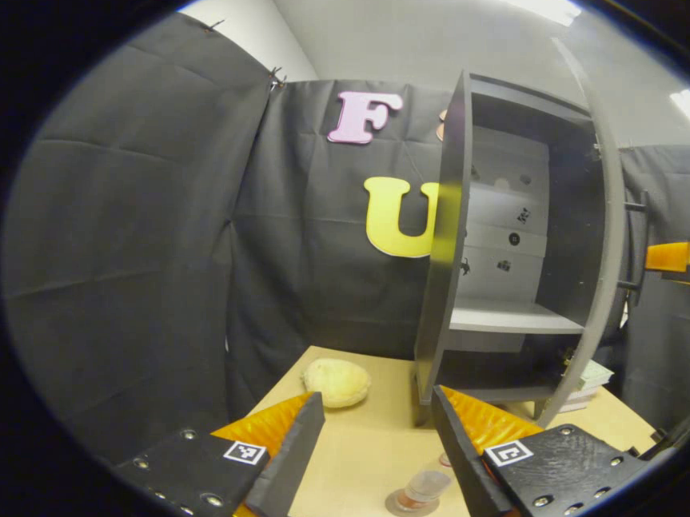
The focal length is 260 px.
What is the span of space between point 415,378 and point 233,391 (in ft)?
2.735

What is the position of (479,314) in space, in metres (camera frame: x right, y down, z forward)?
(0.308, 0.147, 0.519)

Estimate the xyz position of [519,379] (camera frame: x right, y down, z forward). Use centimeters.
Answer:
(45.8, 37.4, 49.6)

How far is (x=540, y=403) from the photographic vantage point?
16.68 inches

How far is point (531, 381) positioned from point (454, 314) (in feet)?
1.141

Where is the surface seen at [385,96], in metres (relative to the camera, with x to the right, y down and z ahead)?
(0.152, -0.831, 0.923)

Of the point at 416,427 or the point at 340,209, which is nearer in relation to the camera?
the point at 416,427

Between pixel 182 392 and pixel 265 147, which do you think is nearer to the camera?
pixel 182 392

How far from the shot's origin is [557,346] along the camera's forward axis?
46.6 cm

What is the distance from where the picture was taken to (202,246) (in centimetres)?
81.7

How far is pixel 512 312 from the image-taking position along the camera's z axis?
0.540 metres

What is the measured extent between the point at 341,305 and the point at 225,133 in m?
0.900

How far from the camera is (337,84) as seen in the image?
3.147ft

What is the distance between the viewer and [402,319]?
0.887 m

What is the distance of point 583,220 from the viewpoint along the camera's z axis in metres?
0.445

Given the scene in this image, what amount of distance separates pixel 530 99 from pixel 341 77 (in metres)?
0.983

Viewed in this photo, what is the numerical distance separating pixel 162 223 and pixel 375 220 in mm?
738

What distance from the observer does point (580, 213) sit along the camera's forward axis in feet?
1.503

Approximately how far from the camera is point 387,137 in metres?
0.924

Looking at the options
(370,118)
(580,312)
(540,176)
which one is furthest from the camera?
(370,118)

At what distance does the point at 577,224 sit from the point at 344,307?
0.836m

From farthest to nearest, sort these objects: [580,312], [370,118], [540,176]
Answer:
[370,118]
[540,176]
[580,312]

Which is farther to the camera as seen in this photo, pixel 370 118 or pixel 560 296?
pixel 370 118
